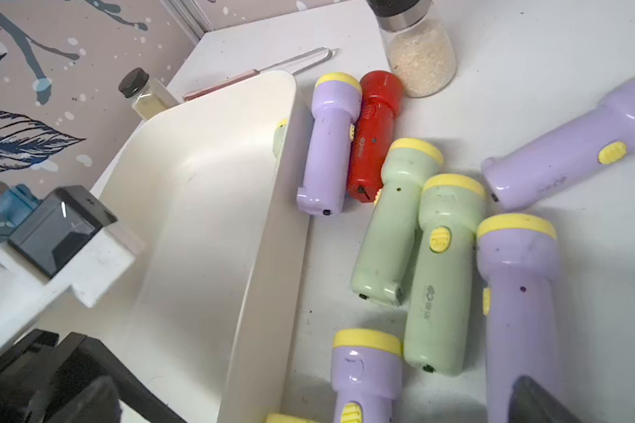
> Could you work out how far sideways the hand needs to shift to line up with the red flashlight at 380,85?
My estimate is 62 millimetres to the right.
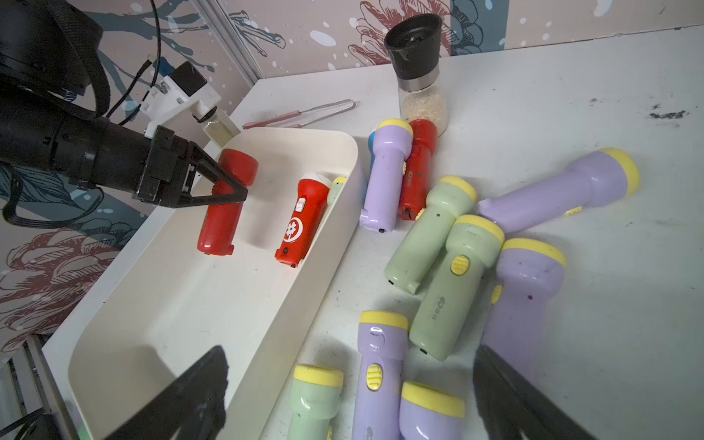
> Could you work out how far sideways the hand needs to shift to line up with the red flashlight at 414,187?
My estimate is 71 millimetres to the right.
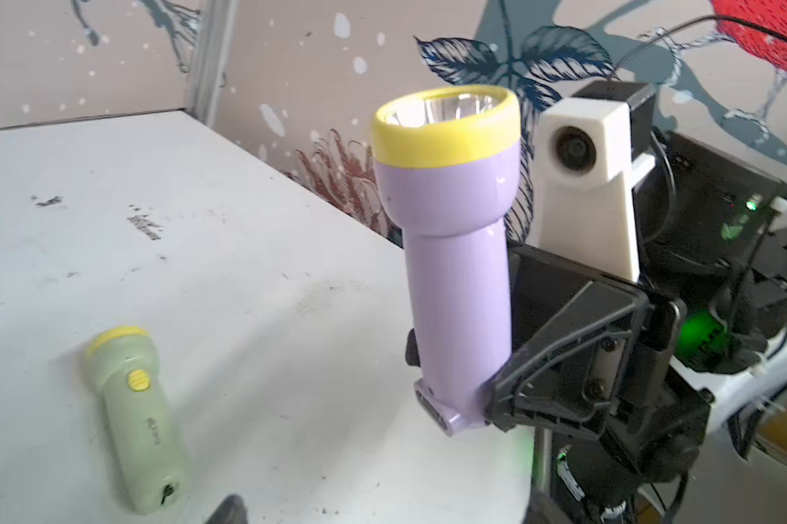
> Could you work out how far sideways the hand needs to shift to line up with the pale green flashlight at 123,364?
My estimate is 182 millimetres to the left.
